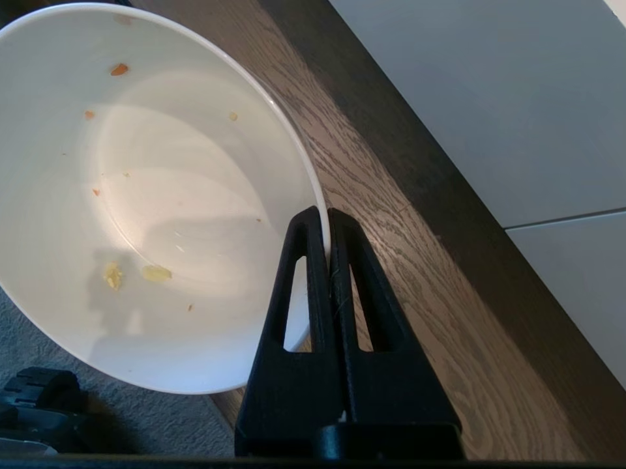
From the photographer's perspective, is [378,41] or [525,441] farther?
[525,441]

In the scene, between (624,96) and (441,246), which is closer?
(624,96)

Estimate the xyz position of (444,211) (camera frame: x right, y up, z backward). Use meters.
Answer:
(0.208, 0.037, -0.686)

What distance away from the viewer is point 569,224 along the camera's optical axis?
0.45 m

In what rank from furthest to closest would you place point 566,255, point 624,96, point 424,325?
point 424,325, point 566,255, point 624,96

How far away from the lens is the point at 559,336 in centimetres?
68.5

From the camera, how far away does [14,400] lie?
0.48 metres

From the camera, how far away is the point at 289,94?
0.69m

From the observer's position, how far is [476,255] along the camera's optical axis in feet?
2.25

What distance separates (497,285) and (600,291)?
0.682 feet

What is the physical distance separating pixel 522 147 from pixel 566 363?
0.43m

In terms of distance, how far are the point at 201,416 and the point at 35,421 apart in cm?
24.6

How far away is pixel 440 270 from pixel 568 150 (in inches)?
12.82

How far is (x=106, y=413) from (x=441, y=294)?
54.6 cm

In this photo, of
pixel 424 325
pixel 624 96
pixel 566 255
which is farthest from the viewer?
pixel 424 325

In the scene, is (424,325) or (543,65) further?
(424,325)

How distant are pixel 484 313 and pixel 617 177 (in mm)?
367

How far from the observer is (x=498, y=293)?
26.88 inches

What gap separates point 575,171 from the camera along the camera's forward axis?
1.286ft

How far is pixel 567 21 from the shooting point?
0.30m

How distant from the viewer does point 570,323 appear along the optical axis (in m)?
0.69

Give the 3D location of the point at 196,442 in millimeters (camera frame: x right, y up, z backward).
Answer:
(-176, -314, -620)

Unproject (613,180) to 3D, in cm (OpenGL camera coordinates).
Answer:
(24.9, 4.5, -36.1)
